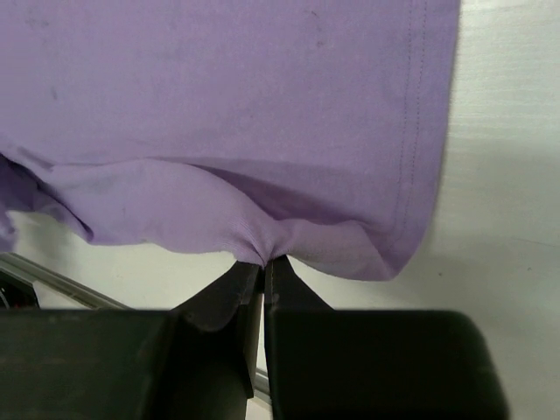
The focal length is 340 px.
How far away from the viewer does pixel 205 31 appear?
0.208m

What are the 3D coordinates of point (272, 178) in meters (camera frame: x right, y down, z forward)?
(-0.005, -0.024, 0.220)

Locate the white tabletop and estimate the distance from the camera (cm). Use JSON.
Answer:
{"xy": [507, 174], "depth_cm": 15.8}

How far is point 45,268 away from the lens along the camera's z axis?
461mm

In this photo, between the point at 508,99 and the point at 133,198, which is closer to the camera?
the point at 508,99

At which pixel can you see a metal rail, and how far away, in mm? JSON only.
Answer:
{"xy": [52, 282], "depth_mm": 465}

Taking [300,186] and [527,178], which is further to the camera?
[300,186]

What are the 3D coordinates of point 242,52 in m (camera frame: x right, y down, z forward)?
(-0.022, -0.096, 0.200)

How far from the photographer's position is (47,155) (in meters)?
0.345

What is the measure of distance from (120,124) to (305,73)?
17.0 cm

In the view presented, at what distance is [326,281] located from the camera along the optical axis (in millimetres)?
231

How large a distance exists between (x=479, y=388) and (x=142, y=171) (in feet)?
0.936

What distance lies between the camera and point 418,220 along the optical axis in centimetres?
18.3

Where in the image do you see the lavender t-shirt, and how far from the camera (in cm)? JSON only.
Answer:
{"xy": [227, 95], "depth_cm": 21.5}

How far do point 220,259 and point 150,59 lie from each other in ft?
0.511

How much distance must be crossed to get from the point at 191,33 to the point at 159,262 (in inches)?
7.86

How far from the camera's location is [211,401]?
6.1 cm

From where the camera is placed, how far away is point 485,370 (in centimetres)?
3.1

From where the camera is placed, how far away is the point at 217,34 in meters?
0.204
